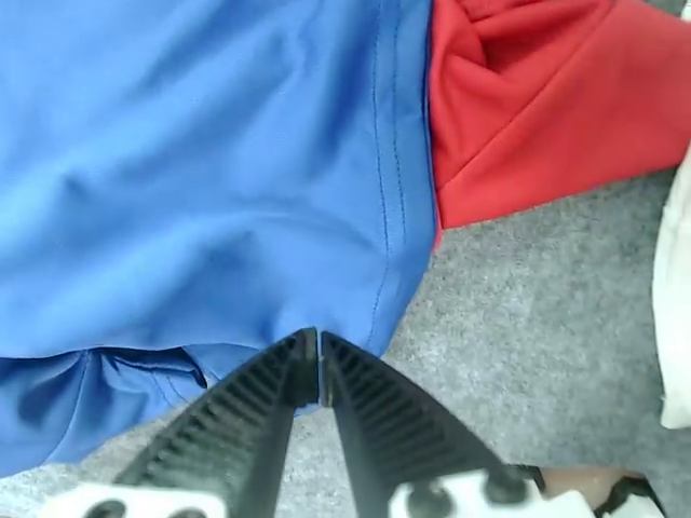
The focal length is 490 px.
Is the surface at <260, 54> nearer the camera than the surface at <342, 399>, or is it the reverse?
A. the surface at <342, 399> B. the surface at <260, 54>
A
how far is it the surface at <366, 278> to the surface at <681, 177>
A. 3.5 centimeters B. 6.6 centimeters C. 12.2 centimeters D. 1.9 centimeters
C
Of the two, the surface at <648, 481> and the surface at <366, 278>, which one is farther back?
A. the surface at <366, 278> B. the surface at <648, 481>
B
The surface at <481, 233> — depth?
A. 4.8 centimeters B. 41.6 centimeters C. 20.2 centimeters D. 9.8 centimeters
C
I'd like to know the distance between the surface at <481, 233> and the surface at <342, 399>.
A. 11.8 centimeters B. 7.5 centimeters C. 29.1 centimeters D. 18.5 centimeters
A
The surface at <167, 60> is how far from the camera?
A. 34.3 centimeters B. 23.7 centimeters C. 16.4 centimeters
C
